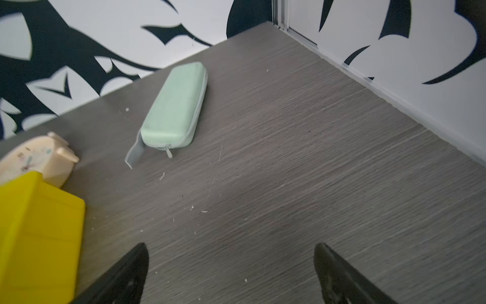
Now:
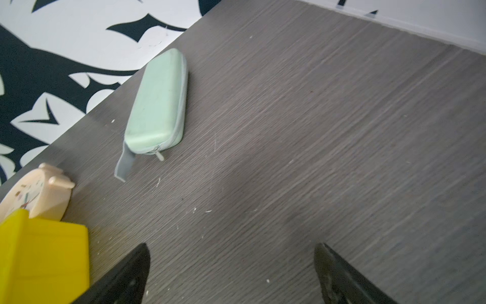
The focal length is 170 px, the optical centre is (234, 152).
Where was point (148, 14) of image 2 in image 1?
[180, 24]
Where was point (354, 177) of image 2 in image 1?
[330, 209]
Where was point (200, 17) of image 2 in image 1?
[226, 39]
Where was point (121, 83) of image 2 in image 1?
[141, 77]
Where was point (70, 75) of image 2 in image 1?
[95, 57]
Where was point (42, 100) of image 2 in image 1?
[63, 73]
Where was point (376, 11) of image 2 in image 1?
[373, 78]
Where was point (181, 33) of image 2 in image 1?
[206, 48]
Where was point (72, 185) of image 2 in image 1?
[77, 159]
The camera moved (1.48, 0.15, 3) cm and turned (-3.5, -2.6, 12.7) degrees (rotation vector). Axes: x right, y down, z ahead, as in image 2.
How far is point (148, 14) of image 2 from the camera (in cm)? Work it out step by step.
Same point in image 1: (180, 24)
Lens distortion: small, but non-square pixels can throw off triangulation
Depth by eye ≈ 37.6 cm
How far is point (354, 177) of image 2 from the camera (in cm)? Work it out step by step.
Same point in image 1: (330, 209)
Lens distortion: small
Corrected for the turn = (330, 209) rotated by (3.5, 2.6, -12.7) degrees = (348, 176)
Disparity in x = 348 - 354 = -6 px, too small to triangulate
Depth by eye ≈ 14.1 cm
